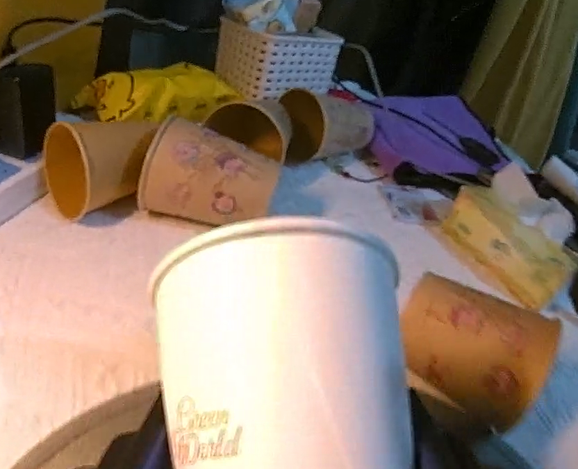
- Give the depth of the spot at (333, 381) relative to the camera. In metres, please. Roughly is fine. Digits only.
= 0.08
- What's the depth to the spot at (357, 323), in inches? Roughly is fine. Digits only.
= 3
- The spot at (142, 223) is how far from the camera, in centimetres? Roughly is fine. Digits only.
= 29
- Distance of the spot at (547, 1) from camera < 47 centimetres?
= nope
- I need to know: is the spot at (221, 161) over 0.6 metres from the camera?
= nope
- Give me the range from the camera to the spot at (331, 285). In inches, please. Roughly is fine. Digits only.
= 3
